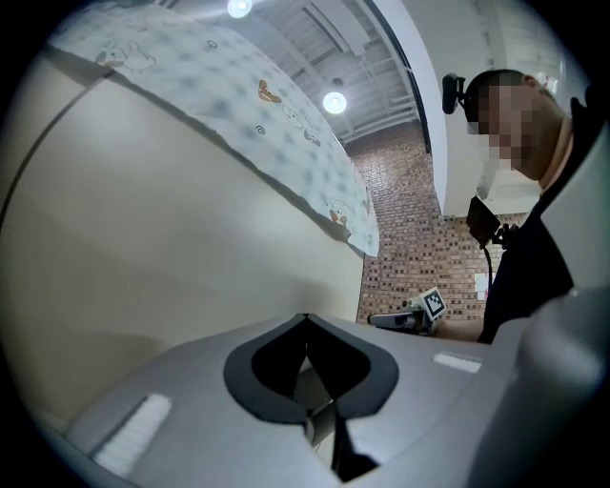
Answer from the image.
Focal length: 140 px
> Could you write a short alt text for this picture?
A fisheye view from a gripper shows a person in dark clothing beside a pale surface with a patterned cloth on it.
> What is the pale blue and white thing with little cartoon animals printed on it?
It looks like a piece of patterned cloth.
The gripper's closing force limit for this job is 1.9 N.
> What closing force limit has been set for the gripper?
1.9 N
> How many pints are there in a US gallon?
There are 8 US pints in a US gallon.
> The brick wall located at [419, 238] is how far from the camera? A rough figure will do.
about 6 ft
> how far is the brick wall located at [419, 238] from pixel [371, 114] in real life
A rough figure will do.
about 12 ft
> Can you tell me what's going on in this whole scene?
A gripper with dark jaws is seen up close through a fisheye lens, next to a pale surface with a light patterned cloth. A person in dark clothing with a device strapped to their head stands to the right. Behind them are a brick-patterned wall and a ceiling with round lights.
